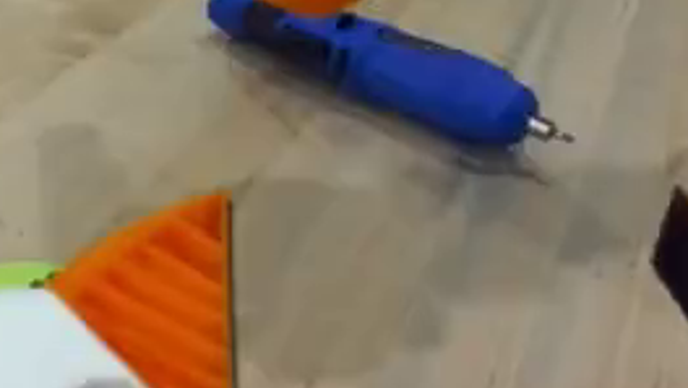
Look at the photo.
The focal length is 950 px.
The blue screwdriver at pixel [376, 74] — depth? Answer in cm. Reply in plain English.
In camera coordinates, the blue screwdriver at pixel [376, 74] has a depth of 53 cm.

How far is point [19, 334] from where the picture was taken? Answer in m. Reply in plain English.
From where the picture was taken, point [19, 334] is about 0.12 m away.

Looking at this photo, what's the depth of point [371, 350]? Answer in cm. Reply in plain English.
The depth of point [371, 350] is 40 cm.

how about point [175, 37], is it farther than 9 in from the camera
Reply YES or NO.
YES.

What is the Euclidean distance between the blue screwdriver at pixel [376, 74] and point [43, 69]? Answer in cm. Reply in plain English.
The actual distance between the blue screwdriver at pixel [376, 74] and point [43, 69] is close to 19 cm.

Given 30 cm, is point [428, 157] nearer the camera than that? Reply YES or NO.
NO.

